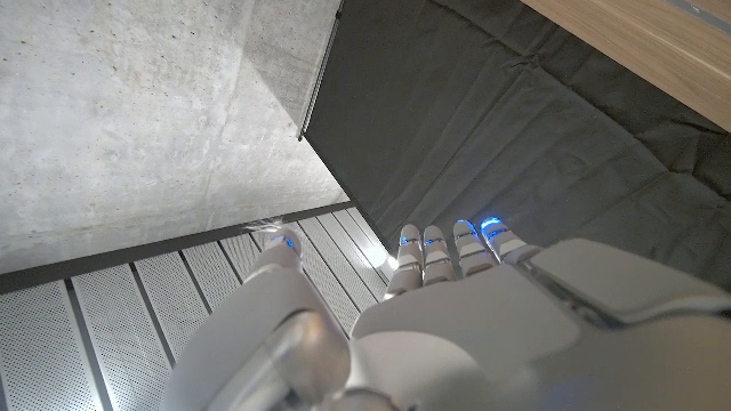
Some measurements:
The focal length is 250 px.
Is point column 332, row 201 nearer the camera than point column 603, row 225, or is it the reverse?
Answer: point column 603, row 225
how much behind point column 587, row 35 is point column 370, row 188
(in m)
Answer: 0.626
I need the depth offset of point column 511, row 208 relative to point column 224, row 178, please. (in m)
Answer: -0.554
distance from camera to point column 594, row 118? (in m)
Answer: 0.634
